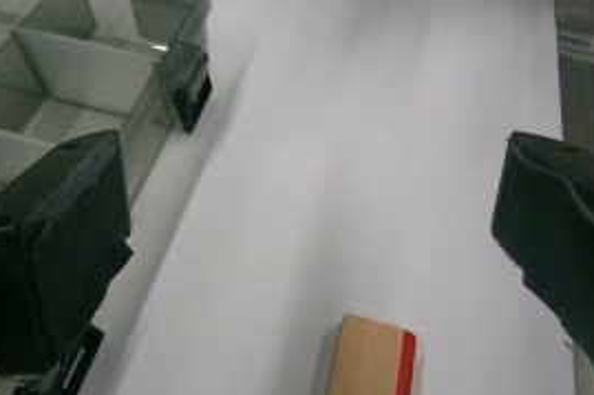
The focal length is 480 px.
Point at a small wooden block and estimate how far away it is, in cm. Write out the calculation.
Position in the image: (372, 369)
Opposite edges: (331, 371), (409, 387)
Span in the image = sqrt((409 - 331)**2 + (387 - 371)**2) = 80 px
Physical span ~ 2.5 cm
Depth = focal length * physical span / span in the image = 480 * 2.5 / 80 = 15.0 cm
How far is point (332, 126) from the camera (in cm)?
22.4
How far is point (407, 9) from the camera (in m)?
0.271
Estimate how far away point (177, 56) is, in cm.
19.4
